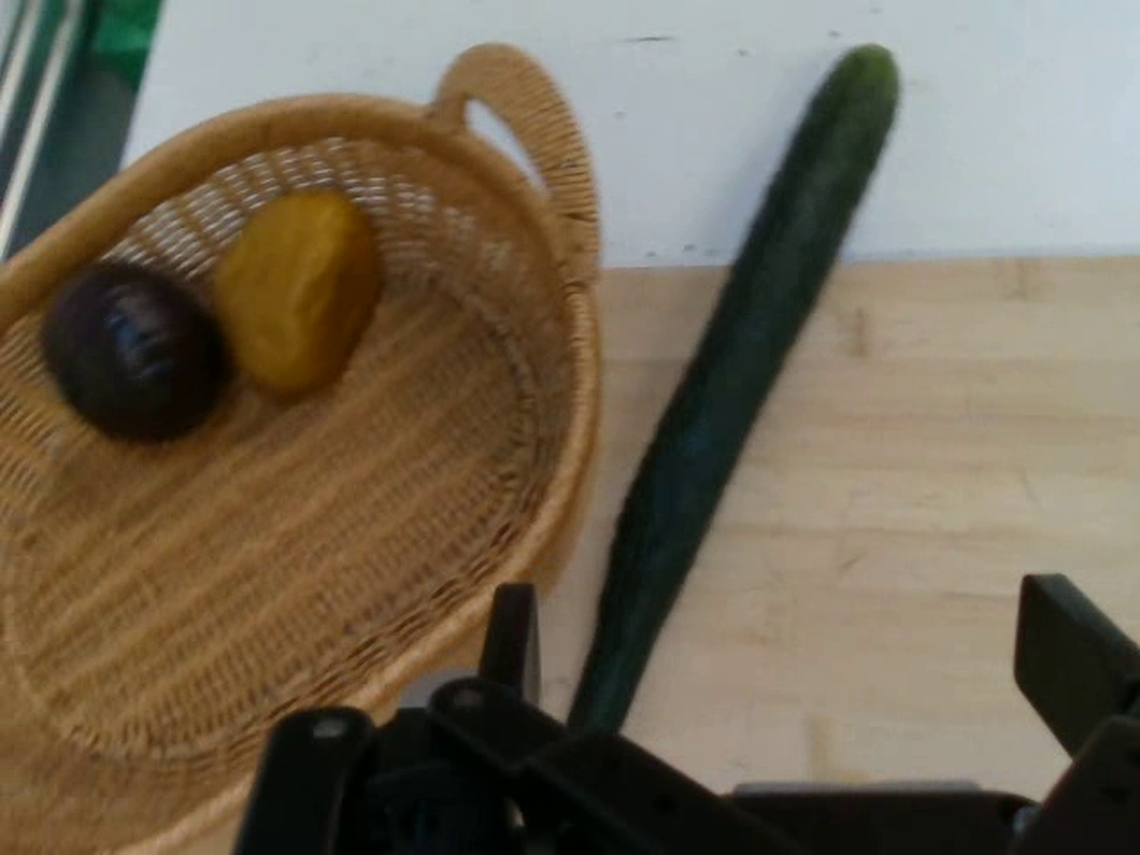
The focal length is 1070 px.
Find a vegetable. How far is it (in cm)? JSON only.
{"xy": [786, 259], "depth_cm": 45.2}
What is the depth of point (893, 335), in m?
0.455
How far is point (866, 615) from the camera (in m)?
0.420
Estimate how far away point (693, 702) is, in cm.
42.6
